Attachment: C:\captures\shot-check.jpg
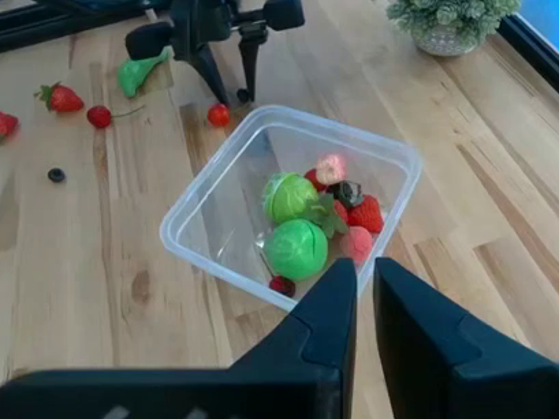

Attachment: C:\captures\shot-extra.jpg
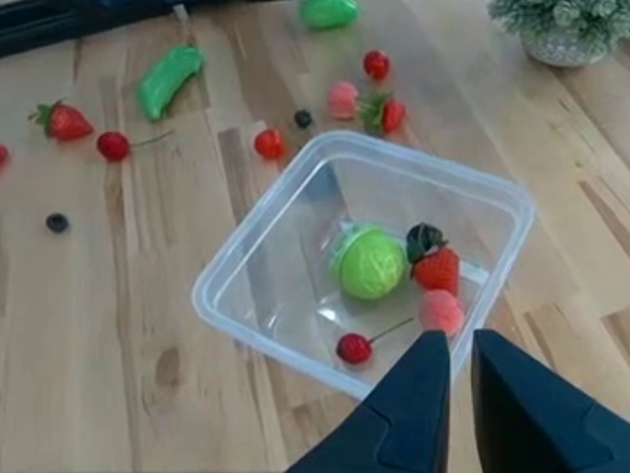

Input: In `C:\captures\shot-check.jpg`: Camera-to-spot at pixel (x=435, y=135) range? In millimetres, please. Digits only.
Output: 472
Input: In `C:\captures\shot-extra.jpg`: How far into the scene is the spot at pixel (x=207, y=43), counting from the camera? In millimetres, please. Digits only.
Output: 653
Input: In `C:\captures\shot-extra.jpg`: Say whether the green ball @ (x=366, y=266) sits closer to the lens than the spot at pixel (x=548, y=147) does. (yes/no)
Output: yes
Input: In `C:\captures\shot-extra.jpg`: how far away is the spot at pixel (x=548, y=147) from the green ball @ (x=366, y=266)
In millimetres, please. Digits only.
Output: 206
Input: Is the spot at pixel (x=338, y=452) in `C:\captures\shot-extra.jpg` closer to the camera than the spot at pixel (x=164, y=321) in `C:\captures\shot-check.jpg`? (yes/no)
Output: yes
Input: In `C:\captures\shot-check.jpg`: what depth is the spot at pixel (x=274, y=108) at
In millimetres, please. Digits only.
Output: 459
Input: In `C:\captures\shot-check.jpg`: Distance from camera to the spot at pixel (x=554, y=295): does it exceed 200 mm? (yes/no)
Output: yes
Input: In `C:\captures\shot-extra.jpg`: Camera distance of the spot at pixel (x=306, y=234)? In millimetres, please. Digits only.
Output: 469
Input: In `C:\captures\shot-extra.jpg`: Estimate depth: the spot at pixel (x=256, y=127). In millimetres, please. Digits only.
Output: 554
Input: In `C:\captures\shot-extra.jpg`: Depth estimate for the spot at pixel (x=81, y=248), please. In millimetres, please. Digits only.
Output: 503
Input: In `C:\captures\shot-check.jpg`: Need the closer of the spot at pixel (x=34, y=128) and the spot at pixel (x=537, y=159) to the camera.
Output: spot at pixel (x=537, y=159)
